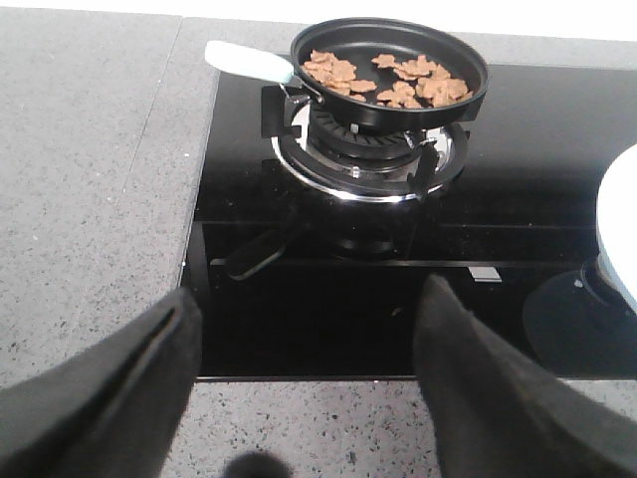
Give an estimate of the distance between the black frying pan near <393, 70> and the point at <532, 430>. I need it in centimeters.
39.4 centimeters
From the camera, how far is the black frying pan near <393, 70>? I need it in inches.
17.0 inches
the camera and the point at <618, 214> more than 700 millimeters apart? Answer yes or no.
No
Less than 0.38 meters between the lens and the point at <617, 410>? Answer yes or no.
Yes
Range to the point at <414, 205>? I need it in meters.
0.406 meters
